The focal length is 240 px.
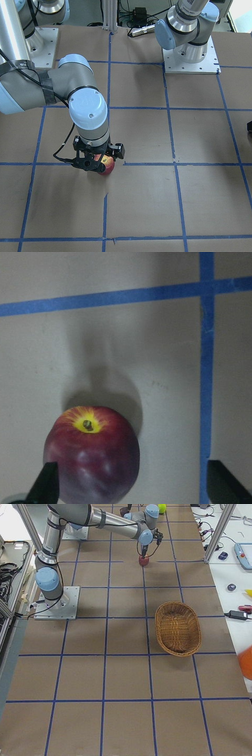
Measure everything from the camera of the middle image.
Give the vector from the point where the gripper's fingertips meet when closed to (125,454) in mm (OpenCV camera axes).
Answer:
(-4, 0, 24)

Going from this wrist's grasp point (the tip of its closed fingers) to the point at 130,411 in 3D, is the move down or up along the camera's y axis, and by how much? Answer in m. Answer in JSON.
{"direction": "up", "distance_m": 0.029}

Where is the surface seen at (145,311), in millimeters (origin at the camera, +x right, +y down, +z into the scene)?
(14, -48, 180)

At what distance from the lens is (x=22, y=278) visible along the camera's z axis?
17.4cm

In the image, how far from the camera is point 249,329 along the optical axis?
0.18 m

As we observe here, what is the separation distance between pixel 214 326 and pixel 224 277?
0.03 m

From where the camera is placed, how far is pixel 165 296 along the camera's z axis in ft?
0.57

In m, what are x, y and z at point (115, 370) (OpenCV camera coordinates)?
(-0.009, -0.006, 0.198)

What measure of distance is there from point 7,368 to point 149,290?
133 mm

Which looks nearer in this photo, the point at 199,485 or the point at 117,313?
the point at 117,313

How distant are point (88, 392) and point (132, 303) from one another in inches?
3.24

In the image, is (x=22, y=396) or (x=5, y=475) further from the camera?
(x=5, y=475)

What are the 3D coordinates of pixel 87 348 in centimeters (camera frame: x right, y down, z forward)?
(-3.1, -2.3, 19.3)

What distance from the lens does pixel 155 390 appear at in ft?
0.67

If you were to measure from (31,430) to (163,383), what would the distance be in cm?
13.0

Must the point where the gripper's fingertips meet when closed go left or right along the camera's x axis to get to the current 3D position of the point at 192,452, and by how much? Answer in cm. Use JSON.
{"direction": "right", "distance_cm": 5.7}

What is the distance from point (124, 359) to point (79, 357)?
3.6 centimetres

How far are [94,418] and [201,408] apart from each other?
0.295ft

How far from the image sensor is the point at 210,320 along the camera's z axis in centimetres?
18.0

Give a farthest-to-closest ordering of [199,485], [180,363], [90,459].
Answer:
1. [199,485]
2. [180,363]
3. [90,459]

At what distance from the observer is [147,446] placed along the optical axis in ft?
0.74

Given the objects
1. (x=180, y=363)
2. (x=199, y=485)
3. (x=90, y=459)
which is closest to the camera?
(x=90, y=459)

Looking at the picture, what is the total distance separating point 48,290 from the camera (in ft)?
0.58

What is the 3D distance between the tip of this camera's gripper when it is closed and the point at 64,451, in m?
0.05

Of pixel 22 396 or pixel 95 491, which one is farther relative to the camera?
pixel 22 396

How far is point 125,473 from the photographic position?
0.598 feet

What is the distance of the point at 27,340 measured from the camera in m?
0.19
